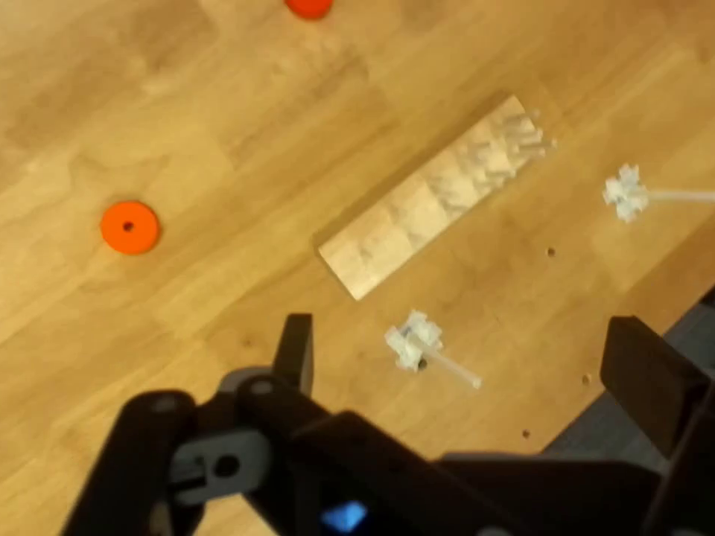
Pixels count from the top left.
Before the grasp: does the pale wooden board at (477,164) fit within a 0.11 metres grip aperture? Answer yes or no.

yes

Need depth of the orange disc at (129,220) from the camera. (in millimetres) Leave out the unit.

384

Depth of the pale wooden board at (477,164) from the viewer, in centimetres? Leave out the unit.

45.4

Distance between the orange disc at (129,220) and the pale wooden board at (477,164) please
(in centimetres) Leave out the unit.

27.4

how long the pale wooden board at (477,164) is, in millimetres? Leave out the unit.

213

